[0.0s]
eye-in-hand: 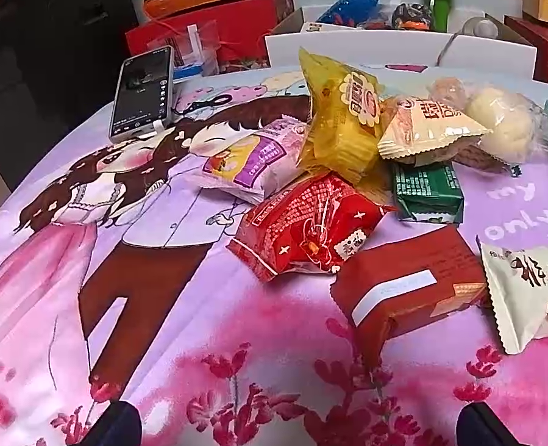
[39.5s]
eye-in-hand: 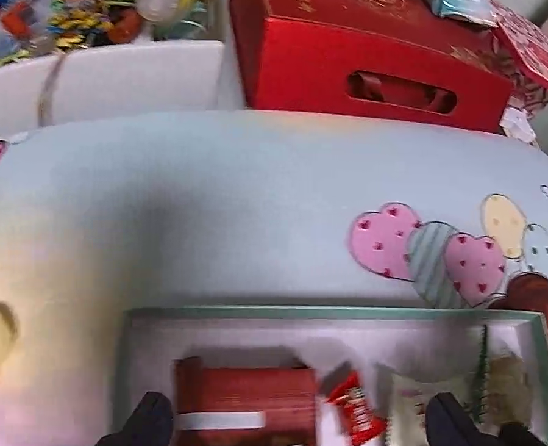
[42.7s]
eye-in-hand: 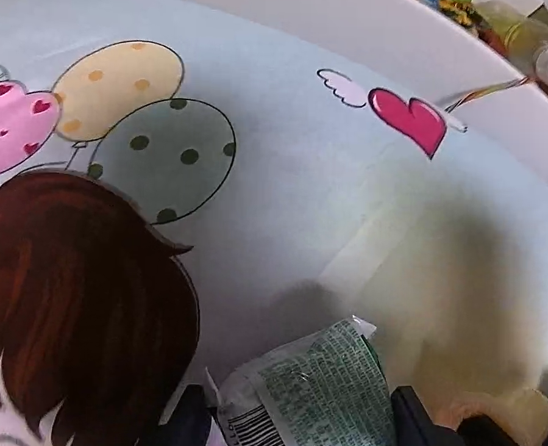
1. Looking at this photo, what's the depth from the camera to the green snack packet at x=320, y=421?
9.3 centimeters
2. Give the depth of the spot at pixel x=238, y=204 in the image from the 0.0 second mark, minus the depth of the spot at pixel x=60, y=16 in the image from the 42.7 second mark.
9.5 centimeters
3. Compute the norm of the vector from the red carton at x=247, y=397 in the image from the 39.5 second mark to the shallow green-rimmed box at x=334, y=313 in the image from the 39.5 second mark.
6.8 centimeters
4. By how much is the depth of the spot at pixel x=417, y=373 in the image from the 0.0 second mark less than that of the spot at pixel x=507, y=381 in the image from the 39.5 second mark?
4.4 centimeters
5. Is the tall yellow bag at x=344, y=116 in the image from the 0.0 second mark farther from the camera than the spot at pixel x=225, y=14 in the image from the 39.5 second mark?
no
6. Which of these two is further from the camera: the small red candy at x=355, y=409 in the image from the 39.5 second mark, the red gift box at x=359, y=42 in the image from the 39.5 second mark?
the red gift box
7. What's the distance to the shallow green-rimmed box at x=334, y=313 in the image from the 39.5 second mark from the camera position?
20.1 centimeters
